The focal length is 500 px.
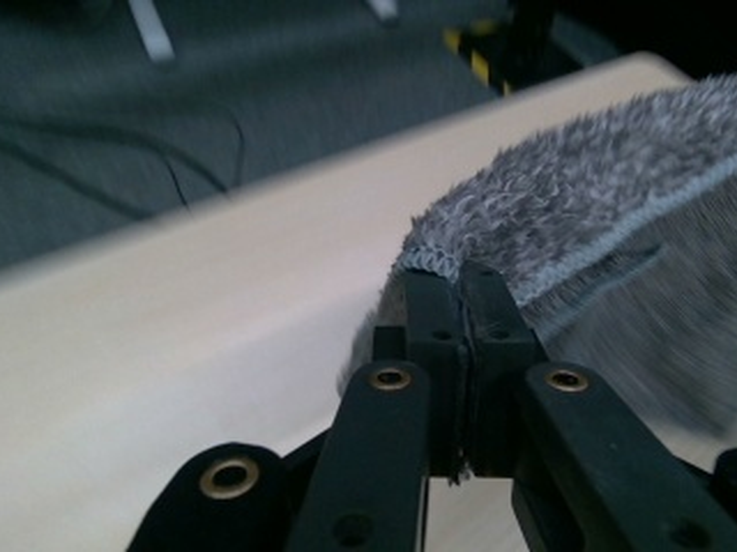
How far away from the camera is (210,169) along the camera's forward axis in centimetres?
126.7

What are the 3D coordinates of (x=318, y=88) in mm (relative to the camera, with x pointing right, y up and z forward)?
(-140, 545, 1465)

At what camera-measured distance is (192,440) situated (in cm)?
29.7

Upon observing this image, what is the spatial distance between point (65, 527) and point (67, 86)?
4.770 ft

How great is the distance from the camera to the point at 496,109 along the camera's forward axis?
480 mm

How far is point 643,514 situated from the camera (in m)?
0.048

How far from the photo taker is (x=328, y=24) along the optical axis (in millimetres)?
1656

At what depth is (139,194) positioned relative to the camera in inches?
47.68

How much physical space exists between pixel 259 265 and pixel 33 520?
191mm

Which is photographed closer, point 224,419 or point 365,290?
point 224,419

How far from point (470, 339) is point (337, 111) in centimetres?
141.9

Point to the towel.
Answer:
(655, 217)

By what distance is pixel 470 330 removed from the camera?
84 mm

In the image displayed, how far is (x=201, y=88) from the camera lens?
1430mm

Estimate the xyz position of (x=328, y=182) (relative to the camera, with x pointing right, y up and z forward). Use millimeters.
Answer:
(-32, 76, 414)

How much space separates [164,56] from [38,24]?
41.6cm

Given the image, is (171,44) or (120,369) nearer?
(120,369)

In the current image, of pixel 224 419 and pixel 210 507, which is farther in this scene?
pixel 224 419
